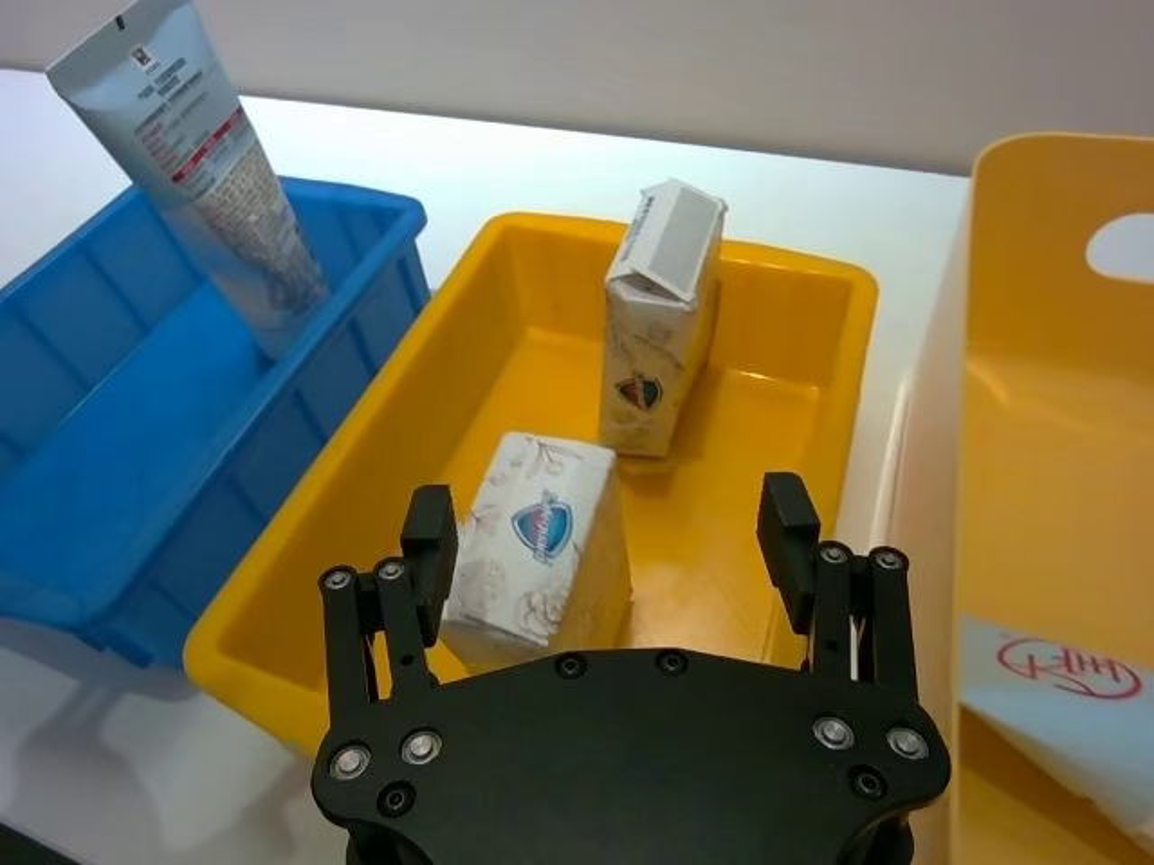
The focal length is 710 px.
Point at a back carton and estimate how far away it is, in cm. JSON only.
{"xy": [662, 325], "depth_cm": 25.1}
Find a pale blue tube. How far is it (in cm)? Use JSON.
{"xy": [199, 146], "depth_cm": 25.9}
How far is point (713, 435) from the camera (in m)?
0.331
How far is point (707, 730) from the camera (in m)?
0.107
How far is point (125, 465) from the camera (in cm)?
35.5
